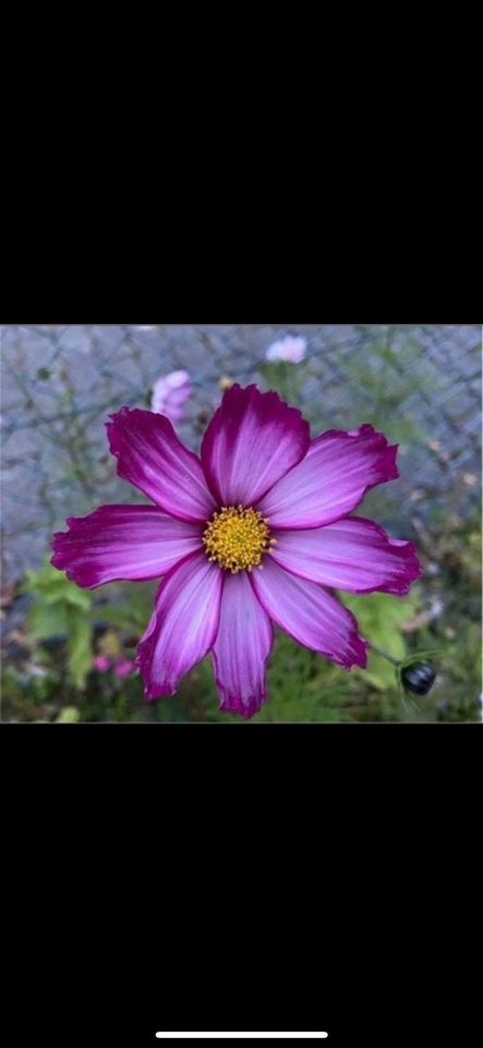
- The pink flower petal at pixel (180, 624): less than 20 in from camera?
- yes
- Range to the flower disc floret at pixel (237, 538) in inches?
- 11.2 in
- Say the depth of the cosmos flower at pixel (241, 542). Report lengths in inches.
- 11.2 in
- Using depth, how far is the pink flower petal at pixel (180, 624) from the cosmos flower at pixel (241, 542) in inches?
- 0.9 in
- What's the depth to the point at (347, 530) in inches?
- 11.1 in
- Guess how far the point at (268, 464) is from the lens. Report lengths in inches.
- 11.0 in
